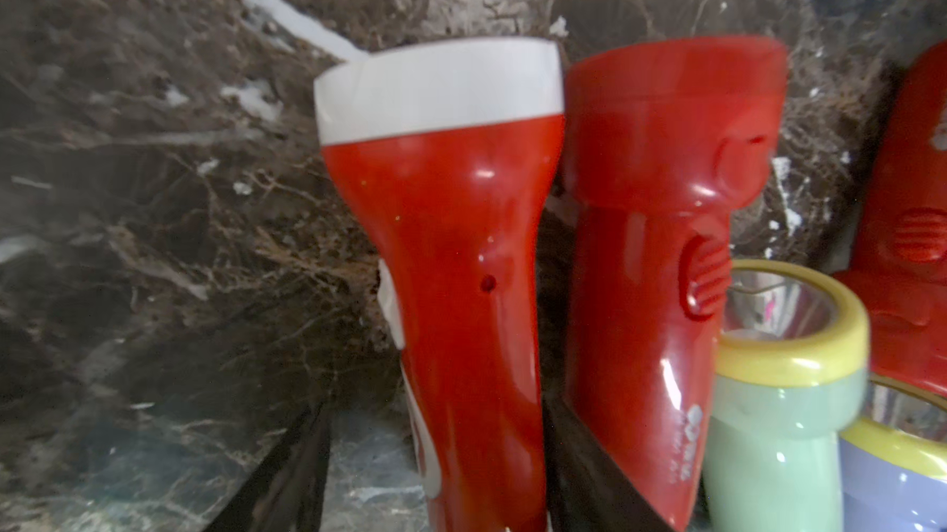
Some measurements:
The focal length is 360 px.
To keep clear of the all-red flashlight near (661, 230), which way should the gripper head, right or left, from the camera's view? Answer: Left.
To pass between the red flashlight near (439, 230) and the all-red flashlight near (661, 230) without going around either, which side of the all-red flashlight near (661, 230) should the fingers skim past, right or left? Answer: Left.
